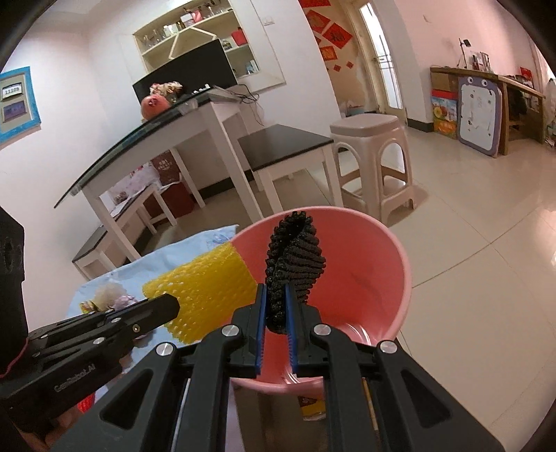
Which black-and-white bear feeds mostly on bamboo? The giant panda
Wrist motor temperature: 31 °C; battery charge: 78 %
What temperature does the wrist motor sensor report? The wrist motor temperature is 31 °C.
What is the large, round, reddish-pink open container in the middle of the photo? A bowl or basin
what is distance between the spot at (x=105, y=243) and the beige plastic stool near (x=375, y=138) 140.5 cm.
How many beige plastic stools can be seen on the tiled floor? There is one beige plastic stool.
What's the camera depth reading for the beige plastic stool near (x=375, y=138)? 71.3 cm.
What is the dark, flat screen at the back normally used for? Showing pictures or video
